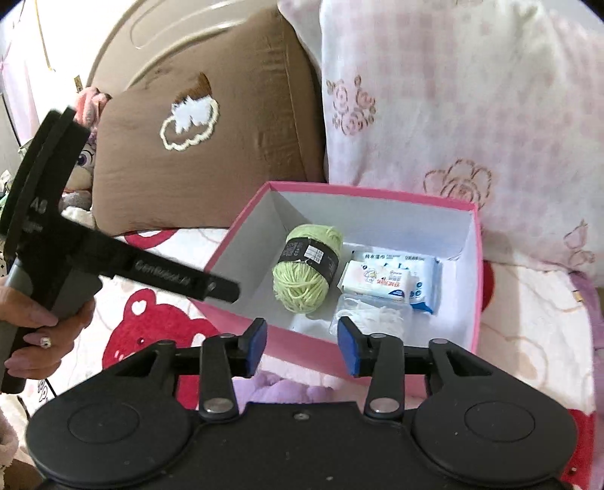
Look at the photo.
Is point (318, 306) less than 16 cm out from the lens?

no

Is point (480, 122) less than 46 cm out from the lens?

yes

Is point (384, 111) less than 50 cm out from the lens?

yes

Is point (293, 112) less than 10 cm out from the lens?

no

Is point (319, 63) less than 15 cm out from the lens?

no

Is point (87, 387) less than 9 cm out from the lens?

yes

